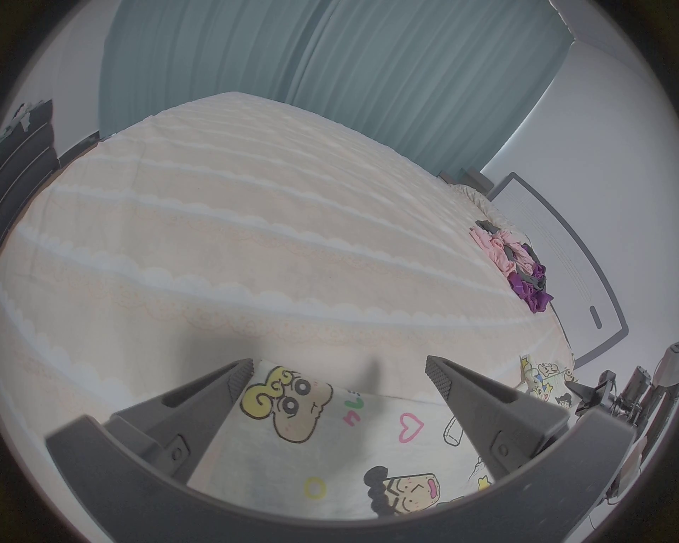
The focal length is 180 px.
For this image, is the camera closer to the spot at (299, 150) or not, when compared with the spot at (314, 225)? Nope.
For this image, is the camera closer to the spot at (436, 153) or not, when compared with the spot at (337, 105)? Nope.
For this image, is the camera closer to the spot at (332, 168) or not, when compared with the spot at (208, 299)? Nope.
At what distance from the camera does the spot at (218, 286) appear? 0.113m.
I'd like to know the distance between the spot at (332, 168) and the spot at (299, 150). 0.078m.
